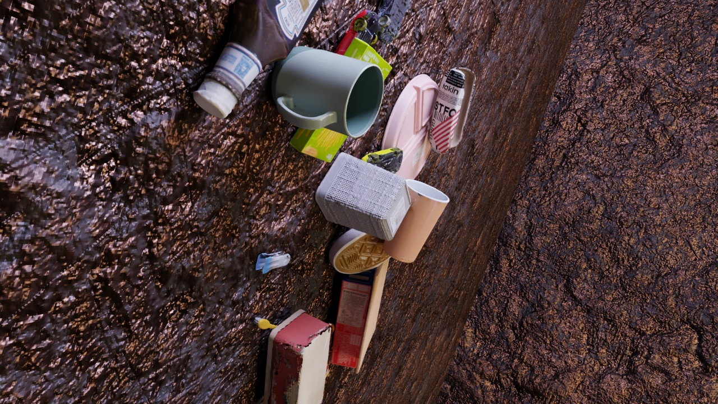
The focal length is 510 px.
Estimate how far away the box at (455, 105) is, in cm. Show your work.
Opposite edges: (461, 67), (440, 153)
True size ≈ 17.1 cm
Size in pixels = √((461 - 440)² + (153 - 67)²) = 89 px
Depth = focal length × true size / size in pixels = 510 × 17.1 / 89 = 98.0 cm
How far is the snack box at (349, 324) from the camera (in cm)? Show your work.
Opposite edges: (358, 273), (344, 366)
True size ≈ 17.9 cm
Size in pixels = √((358 - 344)² + (366 - 273)²) = 94 px
Depth = focal length × true size / size in pixels = 510 × 17.9 / 94 = 97.1 cm
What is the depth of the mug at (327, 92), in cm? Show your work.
Opposite edges: (272, 81), (381, 102)
True size ≈ 12.4 cm
Size in pixels = √((381 - 272)² + (102 - 81)²) = 111 px
Depth = focal length × true size / size in pixels = 510 × 12.4 / 111 = 57.0 cm
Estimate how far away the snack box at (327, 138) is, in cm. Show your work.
Opposite edges: (374, 49), (308, 155)
True size ≈ 16.3 cm
Size in pixels = √((374 - 308)² + (155 - 49)²) = 125 px
Depth = focal length × true size / size in pixels = 510 × 16.3 / 125 = 66.5 cm
